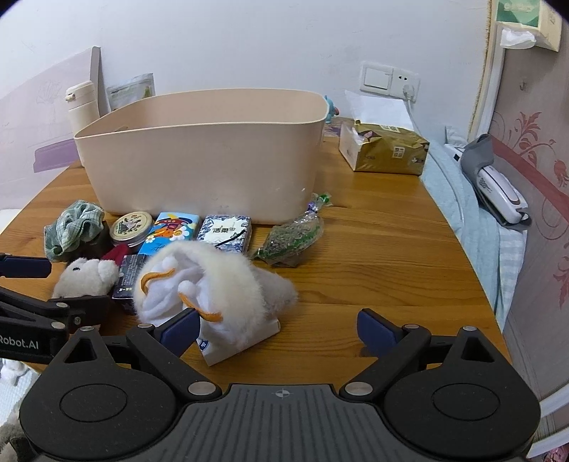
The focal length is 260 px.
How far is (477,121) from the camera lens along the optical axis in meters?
0.594

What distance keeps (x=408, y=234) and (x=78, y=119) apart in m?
0.592

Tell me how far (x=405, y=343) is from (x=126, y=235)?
0.264 meters

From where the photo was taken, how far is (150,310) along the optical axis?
0.549 ft

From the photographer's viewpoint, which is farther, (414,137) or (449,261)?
(414,137)

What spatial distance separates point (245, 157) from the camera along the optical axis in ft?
0.722

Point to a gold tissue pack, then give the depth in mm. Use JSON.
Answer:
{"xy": [388, 149], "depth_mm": 371}

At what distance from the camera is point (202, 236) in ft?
0.794

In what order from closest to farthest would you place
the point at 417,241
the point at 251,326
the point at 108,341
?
the point at 108,341 < the point at 251,326 < the point at 417,241

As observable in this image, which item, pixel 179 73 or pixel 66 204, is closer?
pixel 66 204

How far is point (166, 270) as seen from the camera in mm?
172

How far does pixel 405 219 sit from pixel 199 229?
0.814 ft

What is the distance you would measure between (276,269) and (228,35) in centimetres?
66.4

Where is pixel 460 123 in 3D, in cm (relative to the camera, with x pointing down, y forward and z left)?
(-40.2, 63.2, -56.5)

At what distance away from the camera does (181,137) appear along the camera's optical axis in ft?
0.675

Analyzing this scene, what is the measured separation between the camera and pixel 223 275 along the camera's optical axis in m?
0.161

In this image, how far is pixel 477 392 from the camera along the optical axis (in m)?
0.046

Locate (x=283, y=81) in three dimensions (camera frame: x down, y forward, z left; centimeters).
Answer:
(-45.7, 61.5, -0.3)
